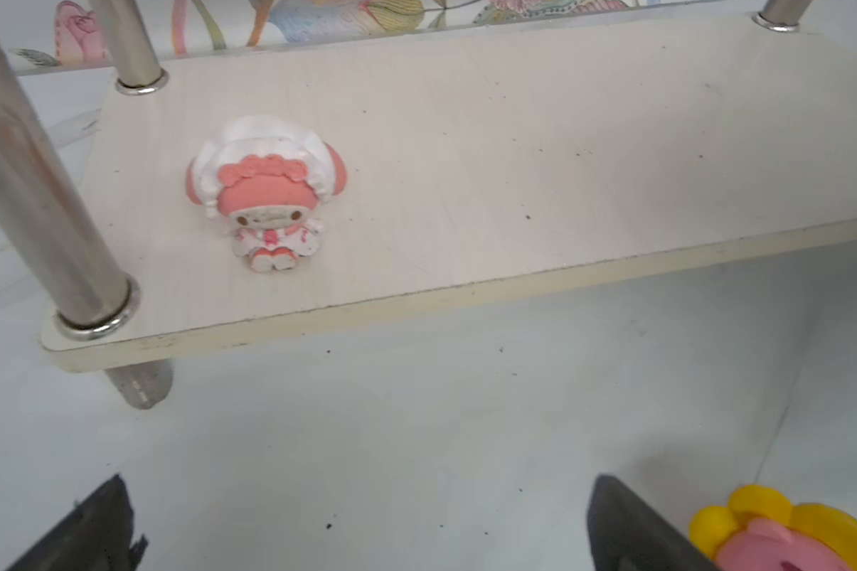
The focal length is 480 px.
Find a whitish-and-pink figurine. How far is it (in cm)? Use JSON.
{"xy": [267, 170], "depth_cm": 16.7}
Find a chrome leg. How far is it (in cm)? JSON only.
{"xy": [144, 380], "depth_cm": 22.2}
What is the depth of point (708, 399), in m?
0.239
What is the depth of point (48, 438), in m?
0.222
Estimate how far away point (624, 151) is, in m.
0.257
